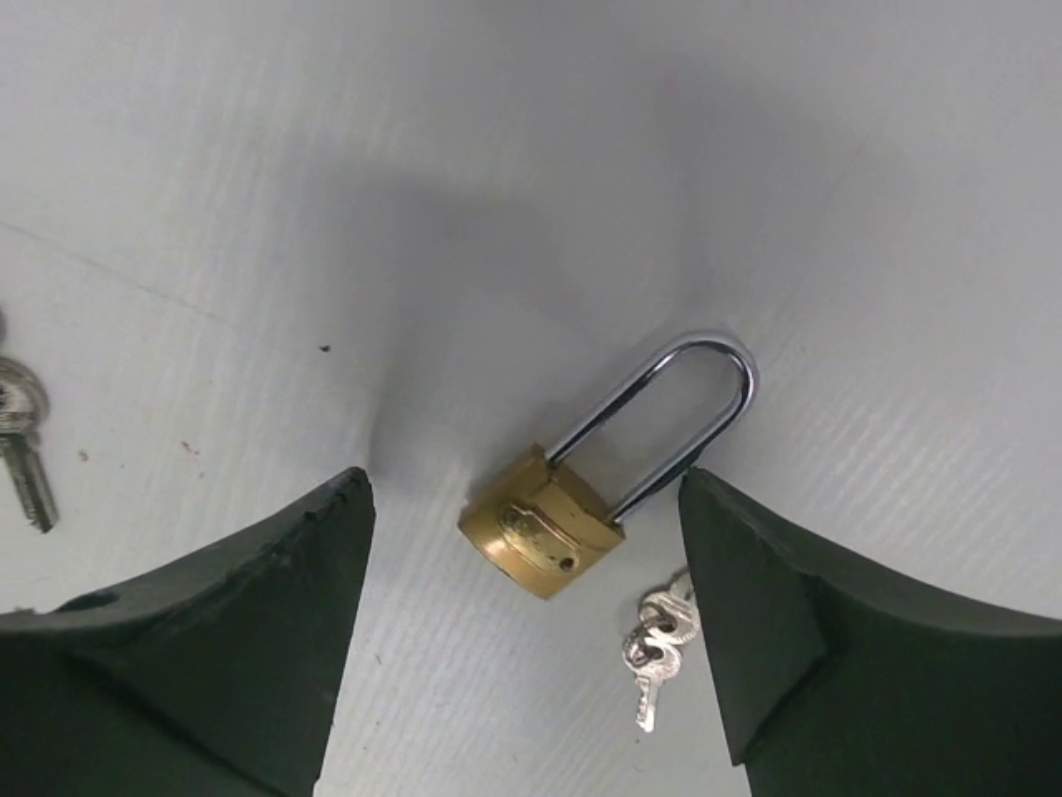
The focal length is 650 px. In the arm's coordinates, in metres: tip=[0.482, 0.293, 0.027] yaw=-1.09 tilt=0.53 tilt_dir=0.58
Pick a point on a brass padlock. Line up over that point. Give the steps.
Brass padlock: pixel (540, 522)
Spot straight below the gripper: (527, 479)
Error right in the picture ≈ 0.003 m
Error up in the picture ≈ -0.006 m
Picture right, in the arm's axes = (cos(yaw), sin(yaw)) = (cos(-1.09), sin(-1.09)) = (0.462, -0.887)
Picture up, in the arm's axes = (-sin(yaw), cos(yaw)) = (0.887, 0.462)
Move = error right · picture right + error up · picture up = 0.003 · (0.462, -0.887) + (-0.006) · (0.887, 0.462) = (-0.004, -0.005) m
Goal = tip + move = (0.482, 0.293) + (-0.004, -0.005) = (0.478, 0.288) m
Distance to move = √((-0.004)² + (-0.005)²) = 0.006 m
Lined up before moving (within 0.02 m)? 0.006 < 0.02, so yes
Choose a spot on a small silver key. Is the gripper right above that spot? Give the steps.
Small silver key: pixel (24, 402)
Spot straight below the gripper: (527, 479)
Error right in the picture ≈ -0.117 m
Error up in the picture ≈ 0.017 m
Picture right, in the arm's axes = (cos(yaw), sin(yaw)) = (cos(-1.09), sin(-1.09)) = (0.462, -0.887)
Picture up, in the arm's axes = (-sin(yaw), cos(yaw)) = (0.887, 0.462)
Move = error right · picture right + error up · picture up = -0.117 · (0.462, -0.887) + 0.017 · (0.887, 0.462) = (-0.039, 0.112) m
Goal = tip + move = (0.482, 0.293) + (-0.039, 0.112) = (0.443, 0.405) m
Distance to move = √((-0.039)² + 0.112²) = 0.119 m
Lined up (within 0.02 m)? 0.119 ≥ 0.02, so no
